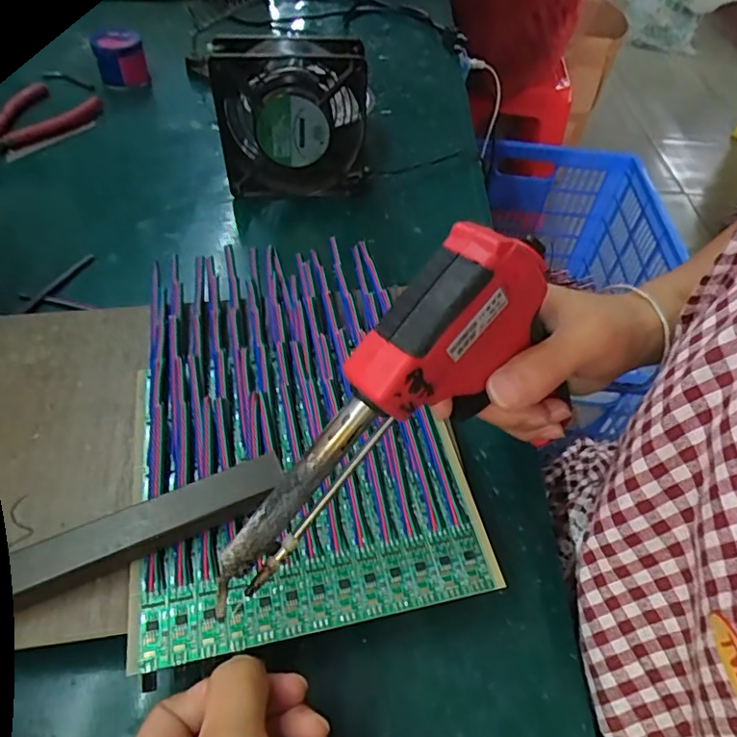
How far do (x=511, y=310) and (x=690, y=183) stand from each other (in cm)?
210.0

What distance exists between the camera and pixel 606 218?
1.256 m

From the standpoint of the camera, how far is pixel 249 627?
0.238m

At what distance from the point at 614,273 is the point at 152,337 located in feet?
3.624

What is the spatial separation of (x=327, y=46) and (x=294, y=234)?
0.151m

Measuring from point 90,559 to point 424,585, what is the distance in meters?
0.147

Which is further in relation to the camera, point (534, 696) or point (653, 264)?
point (653, 264)

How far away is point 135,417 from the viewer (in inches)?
11.88

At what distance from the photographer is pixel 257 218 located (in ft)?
1.632

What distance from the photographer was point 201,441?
29.2 centimetres

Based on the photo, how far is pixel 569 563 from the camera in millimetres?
365

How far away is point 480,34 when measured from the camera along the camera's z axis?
1.073 metres

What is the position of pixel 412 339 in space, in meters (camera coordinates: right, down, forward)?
(0.016, -0.011, 0.207)

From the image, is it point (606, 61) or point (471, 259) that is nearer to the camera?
point (471, 259)

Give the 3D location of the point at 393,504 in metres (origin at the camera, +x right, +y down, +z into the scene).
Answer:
(0.013, 0.068, 0.276)

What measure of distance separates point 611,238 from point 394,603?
3.990 ft

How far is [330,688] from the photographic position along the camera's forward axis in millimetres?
252

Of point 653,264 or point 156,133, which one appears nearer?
point 156,133

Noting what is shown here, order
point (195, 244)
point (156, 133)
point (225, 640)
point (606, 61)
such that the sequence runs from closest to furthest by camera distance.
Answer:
point (225, 640) → point (195, 244) → point (156, 133) → point (606, 61)

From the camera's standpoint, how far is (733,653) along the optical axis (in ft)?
0.582

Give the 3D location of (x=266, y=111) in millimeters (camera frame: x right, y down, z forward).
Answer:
(-81, -204, 437)

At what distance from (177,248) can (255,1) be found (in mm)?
393

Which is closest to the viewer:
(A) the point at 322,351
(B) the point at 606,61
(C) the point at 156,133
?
(A) the point at 322,351
